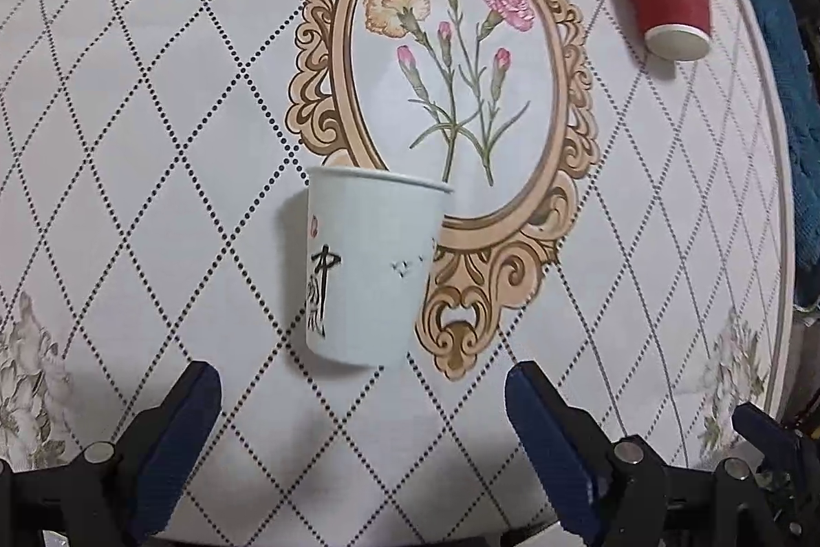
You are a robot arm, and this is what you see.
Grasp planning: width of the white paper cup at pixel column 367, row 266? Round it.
Approx. 6 cm.

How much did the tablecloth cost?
Can't tell from the photo.

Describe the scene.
A pale cup with dark brush-style writing lies on a light tablecloth printed with dotted diamonds, flowers and an ornate oval frame. Part of a red item with a pale end shows at the top right, and a bluish cloth is at the right edge. Dark gripper fingers with blue pads reach in from the bottom.

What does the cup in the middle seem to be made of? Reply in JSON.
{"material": "paper"}

